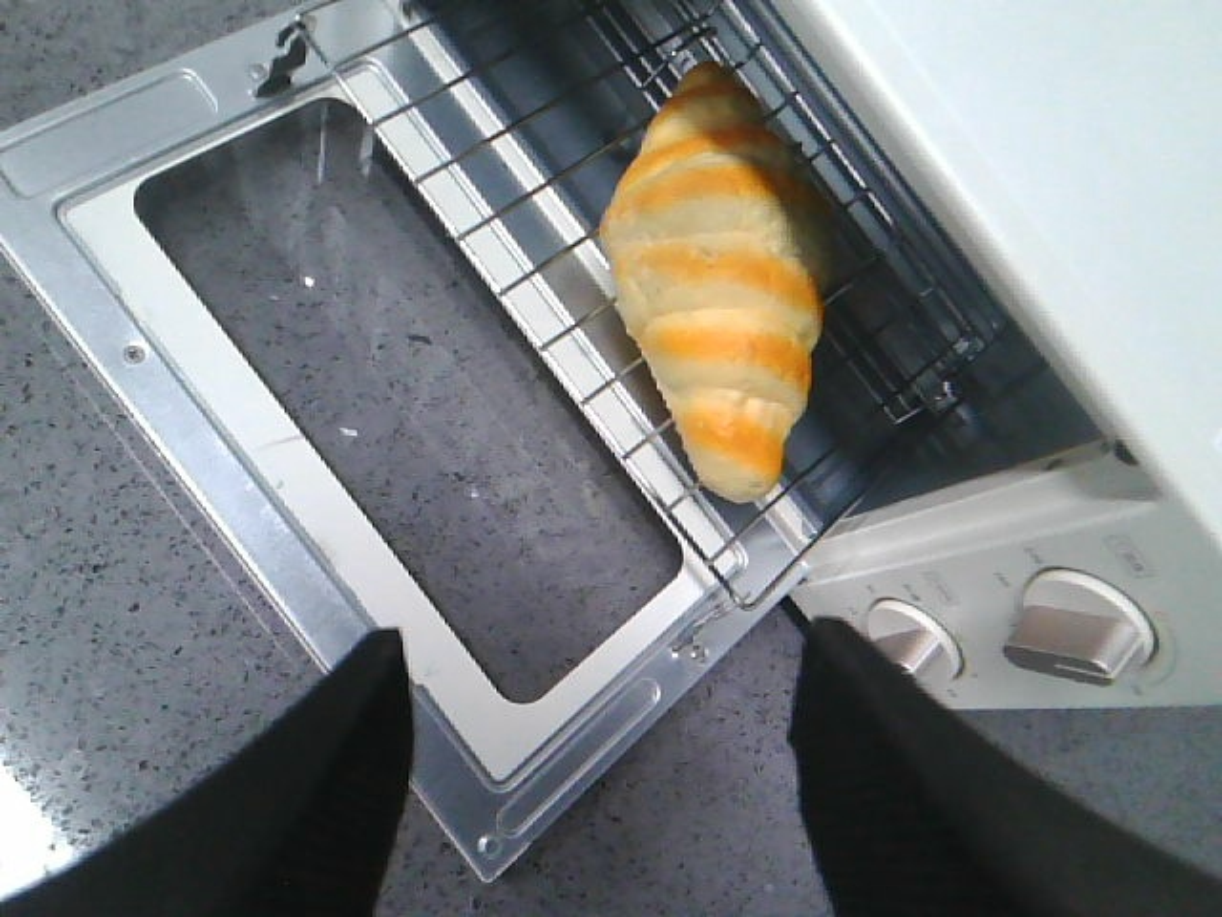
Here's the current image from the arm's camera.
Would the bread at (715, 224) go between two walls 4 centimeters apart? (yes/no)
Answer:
No
